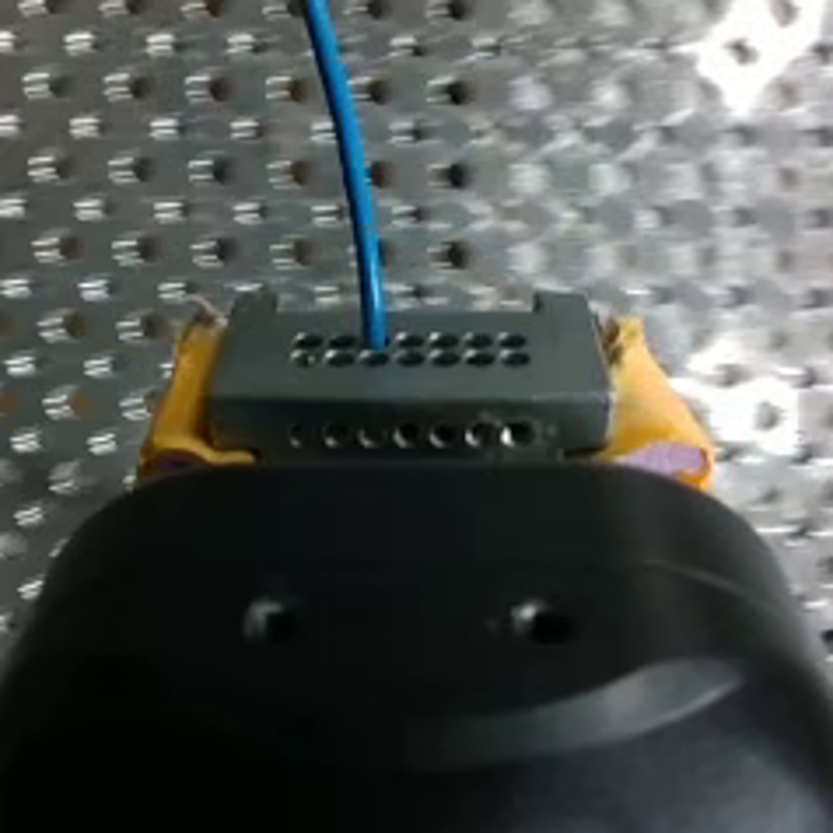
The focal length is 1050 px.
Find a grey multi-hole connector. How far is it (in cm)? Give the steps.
Location: (484, 386)
Edges: (215, 376), (607, 376)
Size in pixels = 607 − 215 = 392 px
Real size ≈ 4.3 cm
Depth = focal length × real size / size in pixels = 1050 × 4.3 / 392 = 11.5 cm
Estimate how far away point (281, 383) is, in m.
0.113
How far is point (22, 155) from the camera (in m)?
0.263
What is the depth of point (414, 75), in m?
0.259
